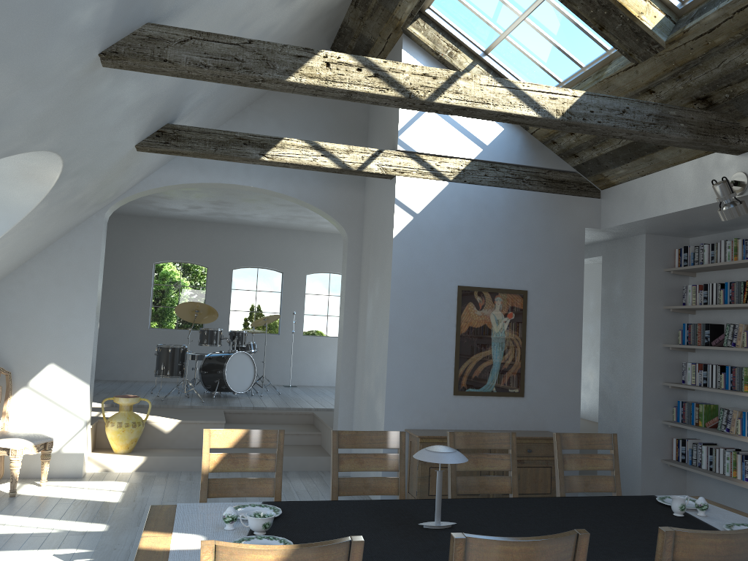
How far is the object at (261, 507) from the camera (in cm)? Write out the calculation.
Opposite edges: (234, 509), (281, 509)
Physical size ≈ 21.3 cm
Apparent size = 281 - 234 = 47 px
Focal length ≈ 650 px
Depth = focal length * physical size / apparent size = 650 * 21.3 / 47 = 294.6 cm
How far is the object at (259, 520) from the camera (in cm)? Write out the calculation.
Opposite edges: (239, 516), (276, 516)
Physical size ≈ 15.3 cm
Apparent size = 276 - 239 = 37 px
Depth = focal length * physical size / apparent size = 650 * 15.3 / 37 = 268.8 cm
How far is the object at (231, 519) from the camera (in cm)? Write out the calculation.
Opposite edges: (230, 506), (229, 530)
Physical size ≈ 10.3 cm
Apparent size = sqrt((230 - 229)^2 + (530 - 506)^2) = 24 px
Depth = focal length * physical size / apparent size = 650 * 10.3 / 24 = 279.0 cm
